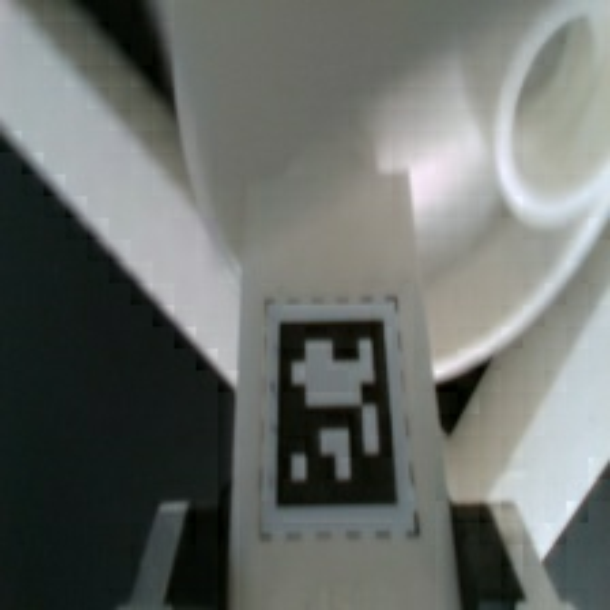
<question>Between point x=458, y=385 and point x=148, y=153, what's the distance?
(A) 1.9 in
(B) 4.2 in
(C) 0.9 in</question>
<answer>(B)</answer>
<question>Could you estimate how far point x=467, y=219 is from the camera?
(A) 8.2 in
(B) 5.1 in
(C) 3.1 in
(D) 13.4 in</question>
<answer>(B)</answer>
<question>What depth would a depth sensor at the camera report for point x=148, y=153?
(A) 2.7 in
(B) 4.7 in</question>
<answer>(B)</answer>
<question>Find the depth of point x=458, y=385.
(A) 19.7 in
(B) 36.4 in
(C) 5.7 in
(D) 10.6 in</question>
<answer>(C)</answer>
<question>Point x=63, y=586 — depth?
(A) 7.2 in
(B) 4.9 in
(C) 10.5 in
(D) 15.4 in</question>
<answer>(A)</answer>
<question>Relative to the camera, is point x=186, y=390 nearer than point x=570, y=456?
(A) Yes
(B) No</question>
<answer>(B)</answer>
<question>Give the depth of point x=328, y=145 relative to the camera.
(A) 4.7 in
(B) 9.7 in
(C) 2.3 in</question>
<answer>(A)</answer>
